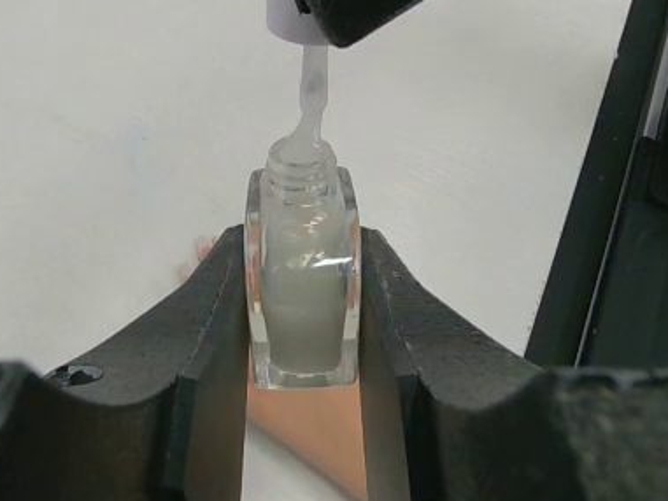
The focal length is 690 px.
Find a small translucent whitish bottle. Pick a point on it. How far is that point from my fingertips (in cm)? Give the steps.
Where the fingertips would meet: at (306, 244), depth ≈ 14.9 cm
Small translucent whitish bottle: at (304, 228), depth ≈ 11.9 cm
Forward = object depth - fingertip depth = 11.9 - 14.9 = -3.0 cm
Right of the fingertips ≈ 0.0 cm
Down from the fingertips ≈ -0.6 cm
Total distance = sqrt(forward^2 + right^2 + down^2) = sqrt((-3.0)^2 + 0.0^2 + (-0.6)^2) = 3.1 cm
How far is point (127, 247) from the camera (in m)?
0.452
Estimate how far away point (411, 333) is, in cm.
9.1
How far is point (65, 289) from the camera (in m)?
0.432
